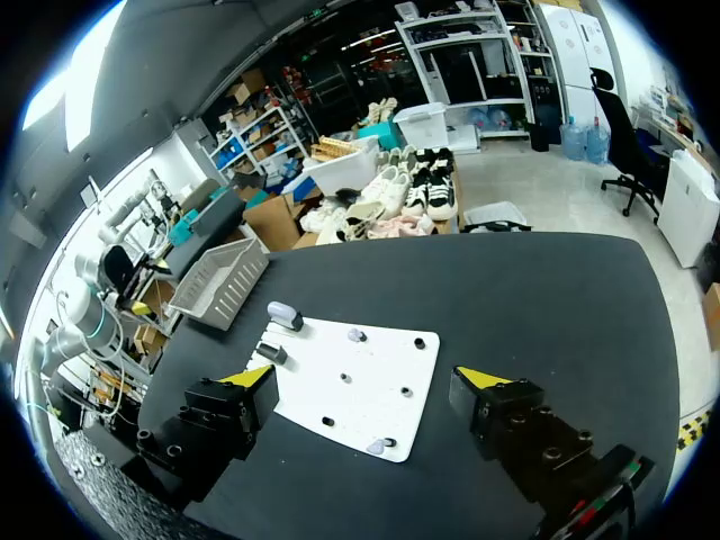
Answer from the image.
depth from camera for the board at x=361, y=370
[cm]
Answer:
28.2 cm.
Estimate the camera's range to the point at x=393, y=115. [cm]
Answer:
127.1 cm.
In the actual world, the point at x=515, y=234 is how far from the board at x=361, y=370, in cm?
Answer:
32.0 cm.
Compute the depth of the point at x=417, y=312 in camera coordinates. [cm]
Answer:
31.6 cm.
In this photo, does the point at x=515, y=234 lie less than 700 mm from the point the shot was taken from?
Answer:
Yes.
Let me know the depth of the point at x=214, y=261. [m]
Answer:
0.711 m.
